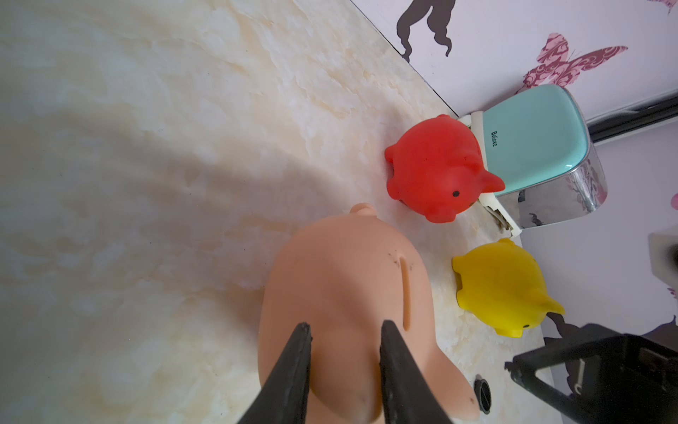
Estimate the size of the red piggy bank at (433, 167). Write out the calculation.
Physical size ~ 10.8 cm
Endpoints: (409, 129), (461, 211)
Size in the image = sqrt((461 - 409)**2 + (211 - 129)**2) = 97 px
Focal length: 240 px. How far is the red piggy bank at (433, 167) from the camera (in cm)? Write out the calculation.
Distance from the camera = focal length * physical size / size in the image = 240 * 10.8 / 97 = 26.7 cm
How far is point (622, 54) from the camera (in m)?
0.490
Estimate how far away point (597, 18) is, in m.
0.433
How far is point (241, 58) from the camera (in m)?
0.210
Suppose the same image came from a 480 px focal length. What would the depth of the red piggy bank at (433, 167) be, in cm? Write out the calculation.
Distance from the camera = focal length * physical size / size in the image = 480 * 10.8 / 97 = 53.4 cm
